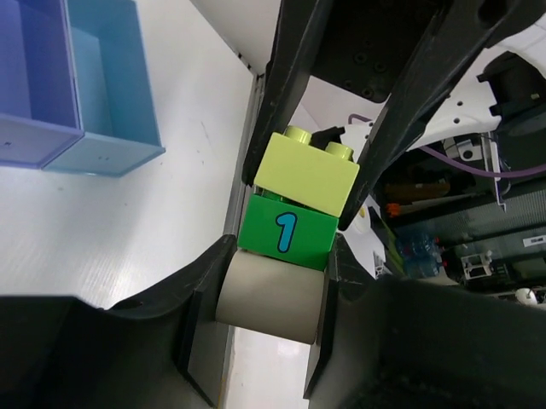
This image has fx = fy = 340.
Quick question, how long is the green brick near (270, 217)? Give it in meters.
0.031 meters
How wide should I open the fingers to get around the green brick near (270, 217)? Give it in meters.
0.019 meters
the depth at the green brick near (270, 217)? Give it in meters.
0.116 meters
